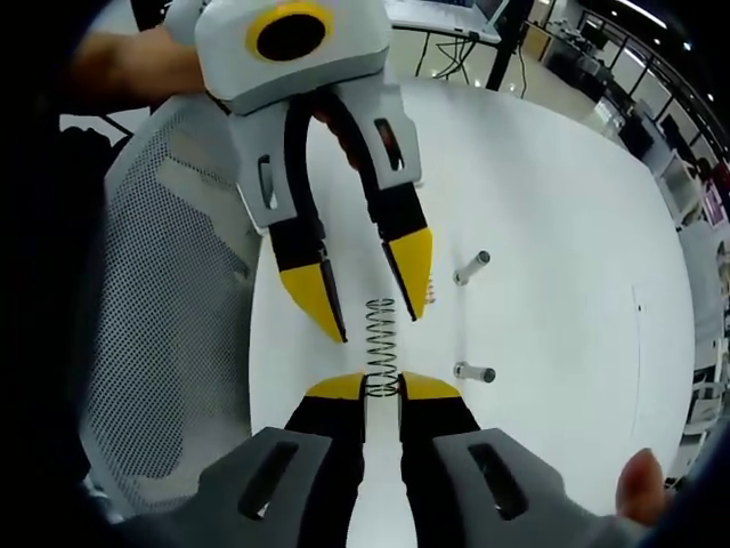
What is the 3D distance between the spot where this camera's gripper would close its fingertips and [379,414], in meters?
0.091

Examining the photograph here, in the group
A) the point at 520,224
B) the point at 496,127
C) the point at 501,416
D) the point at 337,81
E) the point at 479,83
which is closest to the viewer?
the point at 337,81

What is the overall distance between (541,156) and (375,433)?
45.8 cm

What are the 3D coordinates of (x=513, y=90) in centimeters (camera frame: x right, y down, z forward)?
(157.6, -203.2, 180.5)

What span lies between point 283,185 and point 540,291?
271 millimetres

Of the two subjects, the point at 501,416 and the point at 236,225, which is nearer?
the point at 501,416

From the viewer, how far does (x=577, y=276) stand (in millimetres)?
235

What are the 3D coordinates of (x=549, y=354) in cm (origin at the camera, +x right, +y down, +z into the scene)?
(19.3, 9.1, 20.4)

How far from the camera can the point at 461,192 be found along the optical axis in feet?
0.880

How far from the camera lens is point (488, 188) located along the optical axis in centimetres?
27.2

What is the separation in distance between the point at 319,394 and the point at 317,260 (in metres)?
0.059

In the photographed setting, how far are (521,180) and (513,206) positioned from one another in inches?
2.26

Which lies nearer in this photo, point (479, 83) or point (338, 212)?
point (338, 212)

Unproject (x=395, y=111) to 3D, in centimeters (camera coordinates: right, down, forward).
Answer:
(1.0, -7.4, 9.4)

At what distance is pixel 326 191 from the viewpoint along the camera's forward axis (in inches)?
10.42

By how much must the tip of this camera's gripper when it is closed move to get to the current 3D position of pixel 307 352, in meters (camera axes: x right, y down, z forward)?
(-0.064, 0.012, 0.081)

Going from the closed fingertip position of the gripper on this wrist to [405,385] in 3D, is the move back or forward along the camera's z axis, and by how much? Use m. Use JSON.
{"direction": "back", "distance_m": 0.028}

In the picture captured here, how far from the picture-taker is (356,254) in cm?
23.9

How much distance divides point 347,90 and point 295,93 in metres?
0.023

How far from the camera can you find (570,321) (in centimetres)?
21.6

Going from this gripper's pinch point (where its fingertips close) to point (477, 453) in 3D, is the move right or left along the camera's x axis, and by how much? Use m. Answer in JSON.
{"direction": "right", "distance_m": 0.024}

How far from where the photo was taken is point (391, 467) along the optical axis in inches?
6.68

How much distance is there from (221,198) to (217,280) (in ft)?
0.308

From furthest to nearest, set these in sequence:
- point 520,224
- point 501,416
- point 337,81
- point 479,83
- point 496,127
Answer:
point 479,83, point 496,127, point 520,224, point 501,416, point 337,81

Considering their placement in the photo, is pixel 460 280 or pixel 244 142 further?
pixel 460 280

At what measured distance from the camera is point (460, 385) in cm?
19.7

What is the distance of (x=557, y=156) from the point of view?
12.25 inches
